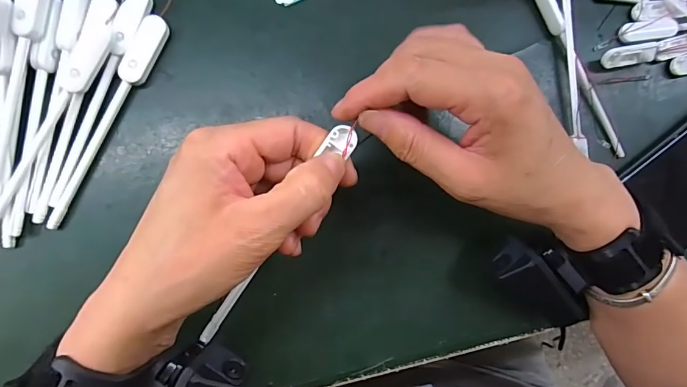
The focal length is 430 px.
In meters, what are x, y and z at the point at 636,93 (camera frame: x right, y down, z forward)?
(0.224, -0.076, 0.313)

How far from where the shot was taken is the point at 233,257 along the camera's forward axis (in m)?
0.194

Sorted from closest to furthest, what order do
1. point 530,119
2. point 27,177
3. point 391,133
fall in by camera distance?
point 530,119, point 391,133, point 27,177

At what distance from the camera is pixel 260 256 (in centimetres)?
19.9

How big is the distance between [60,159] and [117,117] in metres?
0.042

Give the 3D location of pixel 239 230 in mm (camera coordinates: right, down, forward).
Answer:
(-45, 17, 194)

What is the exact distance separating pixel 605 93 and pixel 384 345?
245mm

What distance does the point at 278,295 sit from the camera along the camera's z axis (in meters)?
0.289

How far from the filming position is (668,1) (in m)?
0.307

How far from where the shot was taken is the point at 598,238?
219mm

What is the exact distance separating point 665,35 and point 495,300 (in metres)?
0.236

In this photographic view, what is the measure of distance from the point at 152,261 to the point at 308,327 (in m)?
0.130

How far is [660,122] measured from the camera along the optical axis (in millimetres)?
311

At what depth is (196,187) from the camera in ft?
0.637

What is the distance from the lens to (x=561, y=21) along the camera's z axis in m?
0.301

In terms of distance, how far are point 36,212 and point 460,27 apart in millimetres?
276

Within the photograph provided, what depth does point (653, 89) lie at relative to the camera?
31.3 centimetres

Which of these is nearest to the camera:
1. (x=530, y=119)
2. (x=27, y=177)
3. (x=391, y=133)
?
(x=530, y=119)

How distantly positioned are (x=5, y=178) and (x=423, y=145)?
0.249 m

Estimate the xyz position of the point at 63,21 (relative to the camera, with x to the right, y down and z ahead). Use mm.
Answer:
(-167, -103, 282)

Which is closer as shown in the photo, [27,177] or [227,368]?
[227,368]

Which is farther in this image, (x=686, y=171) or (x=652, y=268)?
(x=686, y=171)

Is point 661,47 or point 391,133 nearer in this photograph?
point 391,133
